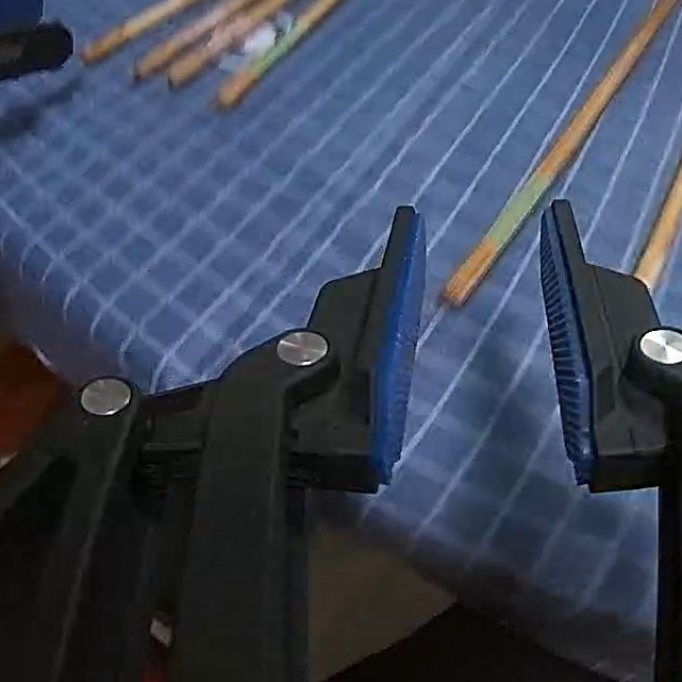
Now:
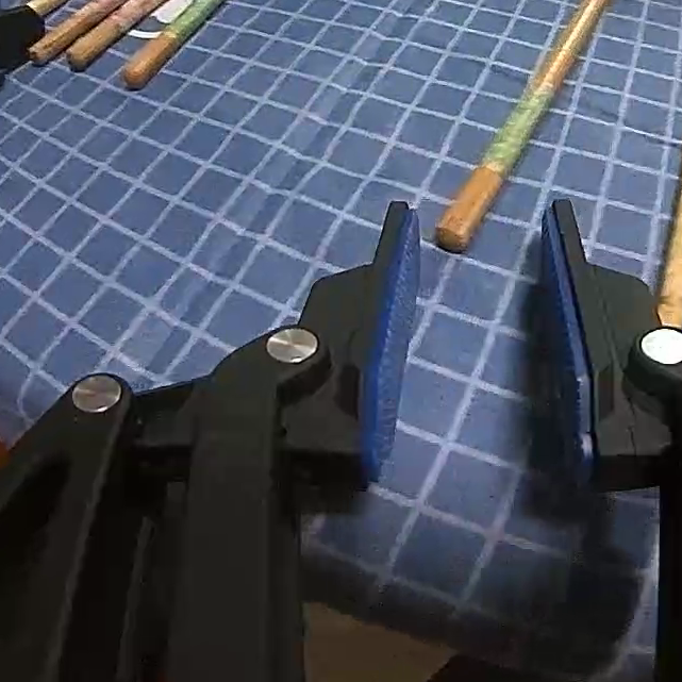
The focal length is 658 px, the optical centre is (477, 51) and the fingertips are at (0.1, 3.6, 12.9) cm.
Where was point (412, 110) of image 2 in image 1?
[445, 160]
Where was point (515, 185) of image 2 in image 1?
[512, 249]
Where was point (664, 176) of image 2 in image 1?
[635, 240]
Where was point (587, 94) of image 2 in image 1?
[587, 162]
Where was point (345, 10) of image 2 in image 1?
[402, 60]
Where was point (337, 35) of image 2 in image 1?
[394, 83]
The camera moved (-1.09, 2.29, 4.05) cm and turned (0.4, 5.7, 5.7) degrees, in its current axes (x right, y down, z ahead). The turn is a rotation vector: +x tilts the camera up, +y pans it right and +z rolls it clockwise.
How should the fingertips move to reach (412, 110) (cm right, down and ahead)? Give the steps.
Same point in image 1: (445, 160)
Lens distortion: small
With the camera's turn undone = (445, 160) rotated by (-0.4, -5.7, -5.7) degrees = (390, 172)
Parallax in y = 172 - 110 = 62 px
Pixels from centre = 172 - 51 = 121 px
Depth = (focal length × move down - pixels from centre × move ahead) / parallax = (658 × 2.29 - 121 × 4.05) / 62 = (1506.82 - 490.05) / 62 = 1016.77 / 62 = 16.4 cm
Right of the camera = (x - centre x) × depth / focal length = (412 - 477) × 16.4 / 658 = -1.6 cm
Down from the camera = (y - centre y) × depth / focal length = (110 - 51) × 16.4 / 658 = 1.5 cm
Offset = (right, down, depth) - fingertips = (-1.6, 1.5, 16.4) - (0.1, 3.6, 12.9) = (-1.7, -2.1, 3.5) cm
Would closing now pinch that exact spot? no
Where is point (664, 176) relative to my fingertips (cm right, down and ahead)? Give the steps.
Same point in image 1: (635, 240)
Lens distortion: small
With the camera's turn undone = (635, 240) rotated by (-0.4, -5.7, -5.7) degrees = (585, 228)
Parallax in x = 585 - 664 = -79 px
Pixels from centre = 585 - 477 = 108 px
Depth = (focal length × move right - pixels from centre × move ahead) / parallax = (658 × (-1.09) - 108 × 4.05) / (-79) = (-717.22 - 437.4) / (-79) = -1154.62 / (-79) = 14.6 cm
Right of the camera ≈ 4.3 cm
Down from the camera ≈ 2.9 cm
Offset = (right, down, depth) - fingertips = (4.3, 2.9, 14.6) - (0.1, 3.6, 12.9) = (4.2, -0.7, 1.7) cm
Would closing now pinch that exact spot? no
